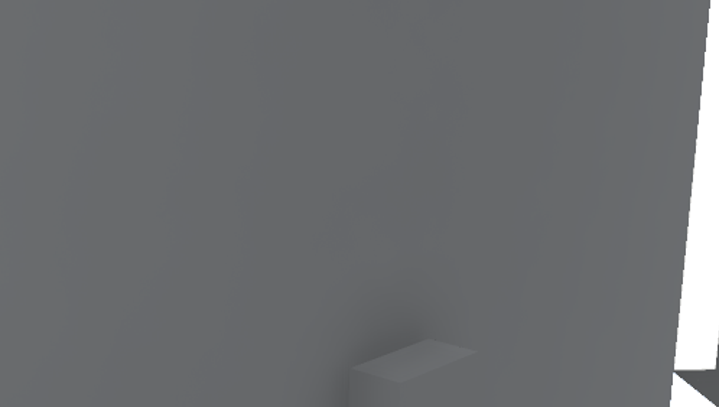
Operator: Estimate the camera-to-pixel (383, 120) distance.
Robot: around 54.5 cm
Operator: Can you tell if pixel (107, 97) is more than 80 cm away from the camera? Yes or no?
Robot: no
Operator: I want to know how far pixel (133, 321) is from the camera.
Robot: around 45.2 cm
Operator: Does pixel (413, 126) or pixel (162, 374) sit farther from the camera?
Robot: pixel (413, 126)
